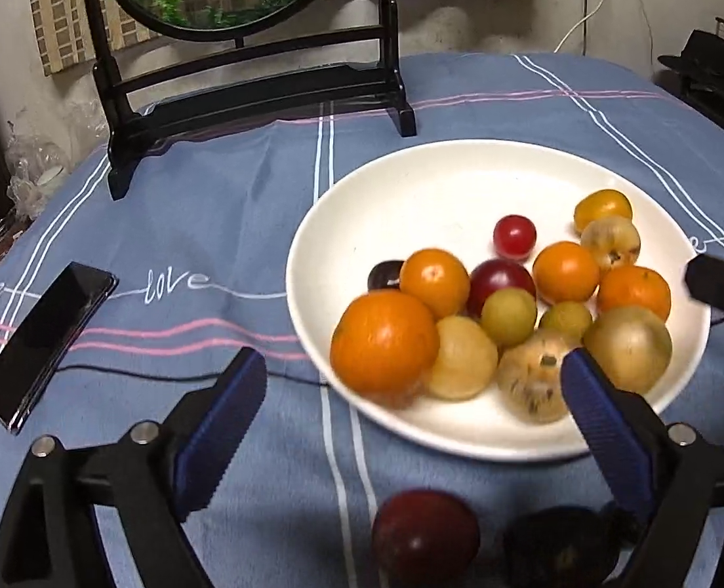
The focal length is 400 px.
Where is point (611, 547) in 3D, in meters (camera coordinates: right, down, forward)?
(0.092, 0.106, 0.113)

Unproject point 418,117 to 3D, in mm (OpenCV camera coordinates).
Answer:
(62, -200, 422)

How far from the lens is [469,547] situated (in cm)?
12.4

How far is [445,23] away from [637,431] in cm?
113.0

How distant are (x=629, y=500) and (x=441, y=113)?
1.423ft

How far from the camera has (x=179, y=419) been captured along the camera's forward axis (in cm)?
8.2

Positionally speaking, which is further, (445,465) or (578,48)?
(578,48)

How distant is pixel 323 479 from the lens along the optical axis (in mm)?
174

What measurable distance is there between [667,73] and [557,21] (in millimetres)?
489

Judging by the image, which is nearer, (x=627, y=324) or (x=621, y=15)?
(x=627, y=324)

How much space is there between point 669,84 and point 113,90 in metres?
1.529

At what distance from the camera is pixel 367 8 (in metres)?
0.859

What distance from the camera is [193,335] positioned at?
230 millimetres

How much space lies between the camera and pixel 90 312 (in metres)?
0.260

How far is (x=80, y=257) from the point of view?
1.008 ft

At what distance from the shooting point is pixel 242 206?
0.324 m

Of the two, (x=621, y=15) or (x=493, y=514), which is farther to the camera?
(x=621, y=15)
